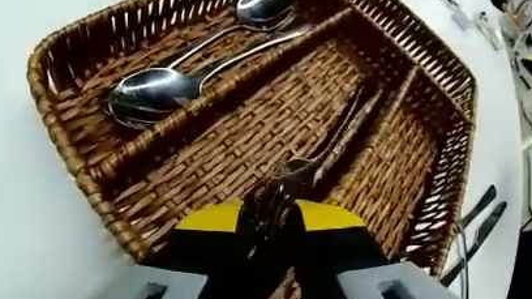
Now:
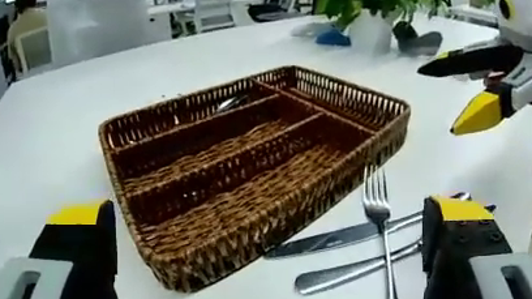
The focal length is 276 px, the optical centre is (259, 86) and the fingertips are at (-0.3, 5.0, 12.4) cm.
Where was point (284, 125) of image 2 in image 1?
[355, 65]
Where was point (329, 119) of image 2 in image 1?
[423, 80]
